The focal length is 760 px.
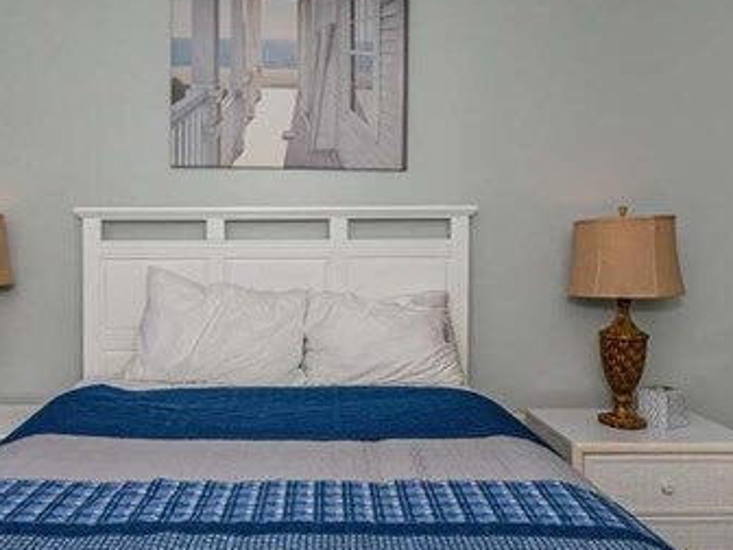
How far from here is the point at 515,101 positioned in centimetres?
302

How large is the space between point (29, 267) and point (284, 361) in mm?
1143

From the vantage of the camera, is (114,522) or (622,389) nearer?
(114,522)

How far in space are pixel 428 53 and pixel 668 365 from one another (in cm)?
158

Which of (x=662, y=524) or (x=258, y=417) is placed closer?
(x=258, y=417)

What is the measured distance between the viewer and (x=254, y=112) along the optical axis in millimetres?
2953

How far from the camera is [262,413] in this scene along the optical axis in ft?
7.23

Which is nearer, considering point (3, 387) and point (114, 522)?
point (114, 522)

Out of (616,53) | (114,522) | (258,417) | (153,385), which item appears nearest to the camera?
(114,522)

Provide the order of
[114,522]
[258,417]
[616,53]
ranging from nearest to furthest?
[114,522] < [258,417] < [616,53]

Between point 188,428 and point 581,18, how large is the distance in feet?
7.19

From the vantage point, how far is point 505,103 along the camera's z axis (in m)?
3.02

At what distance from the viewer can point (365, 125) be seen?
298 centimetres

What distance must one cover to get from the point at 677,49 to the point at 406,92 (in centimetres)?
110

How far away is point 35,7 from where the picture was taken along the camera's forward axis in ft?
9.54

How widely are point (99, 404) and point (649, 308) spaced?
2119mm

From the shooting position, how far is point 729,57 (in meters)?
3.05

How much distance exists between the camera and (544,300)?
3.07m

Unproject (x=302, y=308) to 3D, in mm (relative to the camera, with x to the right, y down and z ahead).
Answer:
(-234, 119, 2733)

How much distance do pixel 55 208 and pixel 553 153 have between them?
199cm

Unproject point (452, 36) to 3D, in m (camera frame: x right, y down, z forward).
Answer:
(0.34, -0.96, 3.00)

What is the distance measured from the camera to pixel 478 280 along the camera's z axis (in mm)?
3043

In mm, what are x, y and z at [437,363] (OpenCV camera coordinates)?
(240, 299, 2617)
